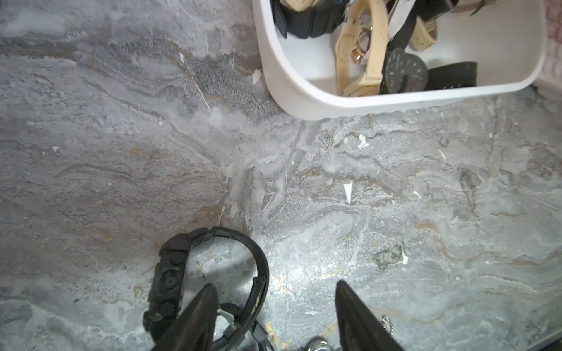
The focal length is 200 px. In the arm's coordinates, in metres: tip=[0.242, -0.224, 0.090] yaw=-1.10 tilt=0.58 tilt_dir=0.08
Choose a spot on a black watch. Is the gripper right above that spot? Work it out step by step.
Black watch: at (170, 273)
Where the gripper would land: (259, 256)
Error right in the image ≈ -0.054 m
Error up in the image ≈ 0.002 m
Image right, in the arm's axes = (cos(yaw), sin(yaw)) = (cos(-1.10), sin(-1.10)) = (0.454, -0.891)
Image up, in the arm's axes = (-sin(yaw), cos(yaw)) = (0.891, 0.454)
Move = error right · image right + error up · image up = -0.054 · (0.454, -0.891) + 0.002 · (0.891, 0.454) = (-0.023, 0.049) m
Target = tip + move = (0.242, -0.224) + (-0.023, 0.049) = (0.219, -0.175) m
Length of the move = √((-0.023)² + 0.049²) = 0.054 m
Lined up (within 0.02 m)? 0.054 ≥ 0.02, so no
